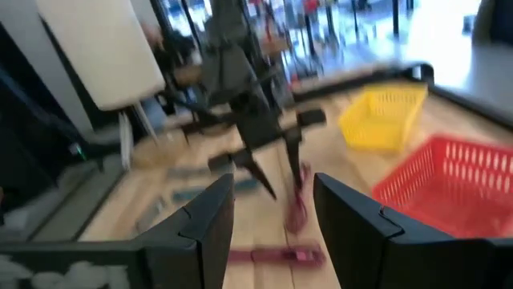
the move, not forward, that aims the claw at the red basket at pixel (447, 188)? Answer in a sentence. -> I'd say 235 mm right and 114 mm down.
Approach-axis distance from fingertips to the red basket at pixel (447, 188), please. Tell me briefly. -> Looks like 193 mm.
